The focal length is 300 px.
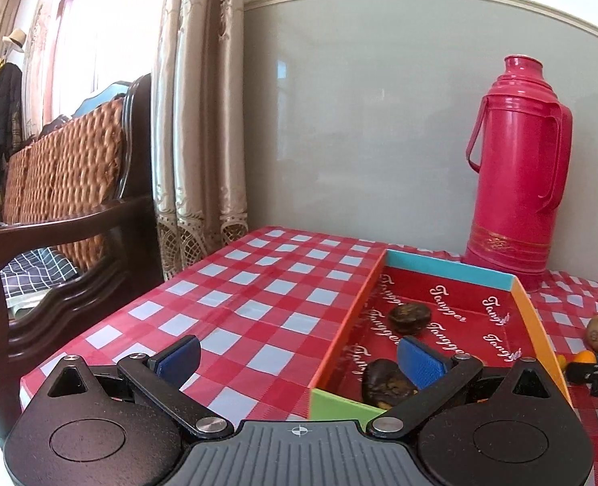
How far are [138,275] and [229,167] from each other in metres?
0.349

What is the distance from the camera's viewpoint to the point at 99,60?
3.049ft

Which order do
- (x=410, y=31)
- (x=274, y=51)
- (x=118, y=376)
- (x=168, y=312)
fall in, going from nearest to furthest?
(x=118, y=376) → (x=168, y=312) → (x=410, y=31) → (x=274, y=51)

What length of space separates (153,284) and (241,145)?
40.5cm

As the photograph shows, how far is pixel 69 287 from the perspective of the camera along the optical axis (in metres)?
0.537

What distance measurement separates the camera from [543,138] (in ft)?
0.952

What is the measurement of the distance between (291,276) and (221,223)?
0.999 ft

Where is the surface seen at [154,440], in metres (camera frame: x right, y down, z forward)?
(-0.031, 0.041, 0.048)

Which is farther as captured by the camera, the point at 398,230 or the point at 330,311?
the point at 398,230

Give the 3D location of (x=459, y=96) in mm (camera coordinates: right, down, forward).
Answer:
(296, -280, 456)

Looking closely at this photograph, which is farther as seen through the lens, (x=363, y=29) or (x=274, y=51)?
(x=274, y=51)

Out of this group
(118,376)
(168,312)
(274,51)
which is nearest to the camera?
(118,376)

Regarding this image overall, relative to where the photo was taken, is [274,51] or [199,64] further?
[274,51]

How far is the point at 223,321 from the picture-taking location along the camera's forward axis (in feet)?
0.990

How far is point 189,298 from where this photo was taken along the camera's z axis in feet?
1.128

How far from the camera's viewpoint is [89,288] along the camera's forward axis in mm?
572

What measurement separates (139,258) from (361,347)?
602mm

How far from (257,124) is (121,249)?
1.423ft

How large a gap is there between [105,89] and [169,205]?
0.569 metres

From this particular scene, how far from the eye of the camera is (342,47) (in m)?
0.514

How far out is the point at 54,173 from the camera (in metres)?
0.812

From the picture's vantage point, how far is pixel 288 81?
580 millimetres

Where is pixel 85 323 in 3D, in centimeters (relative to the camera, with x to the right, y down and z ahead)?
(-47.9, 17.1, 53.2)
